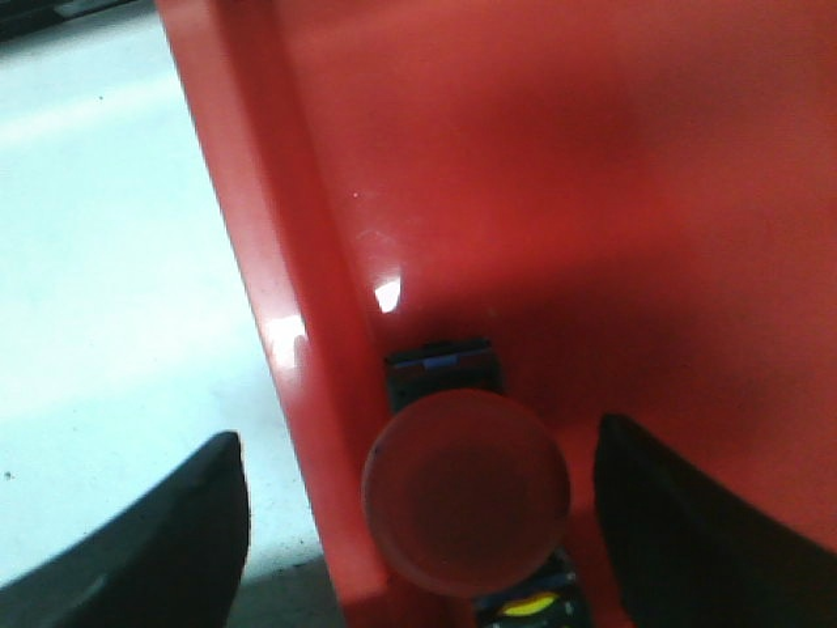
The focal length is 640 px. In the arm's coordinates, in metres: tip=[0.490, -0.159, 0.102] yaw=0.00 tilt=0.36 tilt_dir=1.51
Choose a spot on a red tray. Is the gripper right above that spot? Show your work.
Red tray: at (591, 186)
Going straight down, the gripper lands at: (431, 475)
Gap right in the image: about 0.050 m
Gap up in the image: about 0.063 m
Image right, in the arm's axes = (cos(yaw), sin(yaw)) = (cos(0.00), sin(0.00)) = (1.000, 0.000)
Image up, in the arm's axes = (-sin(yaw), cos(yaw)) = (0.000, 1.000)
Move = gap right * image right + gap up * image up = 0.050 * (1.000, 0.000) + 0.063 * (0.000, 1.000) = (0.050, 0.063) m
Goal = tip + move = (0.490, -0.159) + (0.050, 0.063) = (0.540, -0.096) m
Distance to move = sqrt(0.050^2 + 0.063^2) = 0.080 m
Lined up (within 0.02 m)? 0.080 >= 0.02, so no
